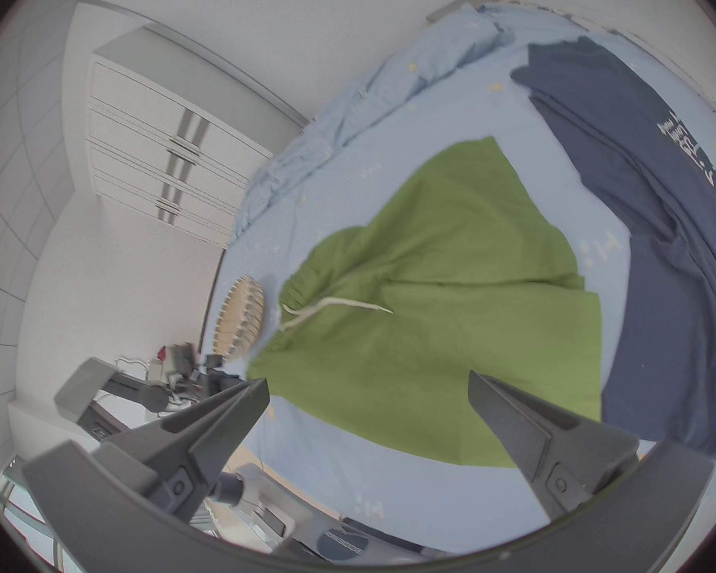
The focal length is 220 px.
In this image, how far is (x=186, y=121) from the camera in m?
0.87

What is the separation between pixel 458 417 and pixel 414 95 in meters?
0.71

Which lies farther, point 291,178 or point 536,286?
point 291,178

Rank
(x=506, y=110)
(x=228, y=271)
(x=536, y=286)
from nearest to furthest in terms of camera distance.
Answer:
1. (x=536, y=286)
2. (x=506, y=110)
3. (x=228, y=271)

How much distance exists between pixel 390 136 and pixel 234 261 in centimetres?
96.1

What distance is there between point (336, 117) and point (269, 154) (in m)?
0.83

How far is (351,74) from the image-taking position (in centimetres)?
107.5

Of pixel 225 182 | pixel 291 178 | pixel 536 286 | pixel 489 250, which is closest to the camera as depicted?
pixel 536 286

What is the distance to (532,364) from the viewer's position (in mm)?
164

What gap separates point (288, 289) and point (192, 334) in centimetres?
340.1

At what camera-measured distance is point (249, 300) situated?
1.735ft

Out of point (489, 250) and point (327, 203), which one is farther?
point (327, 203)

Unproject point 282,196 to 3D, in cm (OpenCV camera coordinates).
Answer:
(-31.6, -37.2, 82.9)

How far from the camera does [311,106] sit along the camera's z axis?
1.31 meters

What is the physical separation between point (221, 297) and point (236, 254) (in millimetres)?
242

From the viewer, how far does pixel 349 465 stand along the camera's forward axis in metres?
0.27

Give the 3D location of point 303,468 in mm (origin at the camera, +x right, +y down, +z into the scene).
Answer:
(-101, 337, 326)

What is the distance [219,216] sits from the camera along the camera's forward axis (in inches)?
68.80

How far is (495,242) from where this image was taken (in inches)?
8.47

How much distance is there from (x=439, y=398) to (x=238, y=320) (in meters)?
0.70

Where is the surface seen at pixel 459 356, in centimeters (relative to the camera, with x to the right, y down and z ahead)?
(11.1, 7.7, 21.9)

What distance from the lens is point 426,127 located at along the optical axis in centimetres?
38.2

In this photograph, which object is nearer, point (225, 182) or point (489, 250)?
point (489, 250)
